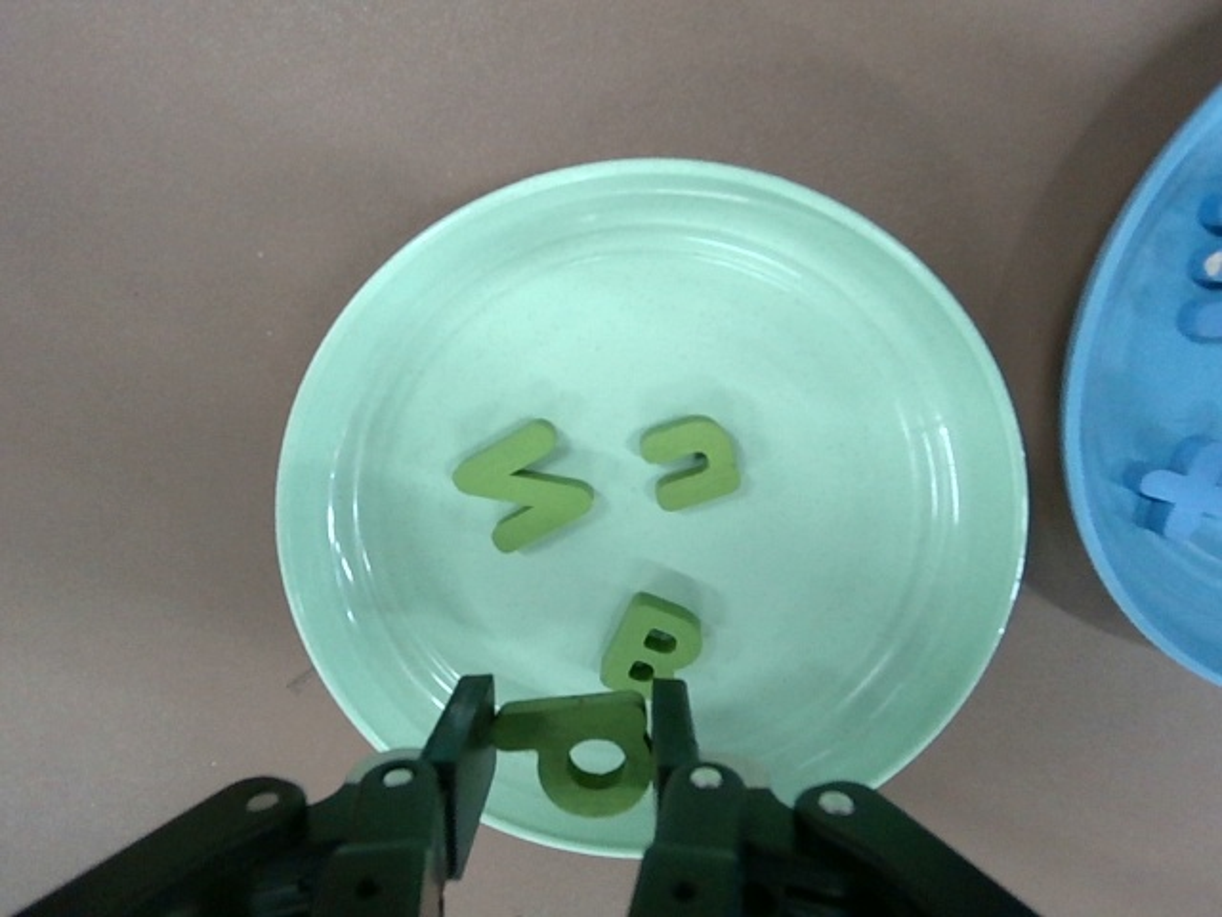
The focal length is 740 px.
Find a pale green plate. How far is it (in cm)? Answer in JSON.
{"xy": [382, 342], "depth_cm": 19.0}
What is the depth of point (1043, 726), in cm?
24.1
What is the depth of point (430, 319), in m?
0.19
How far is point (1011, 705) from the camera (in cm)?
23.9
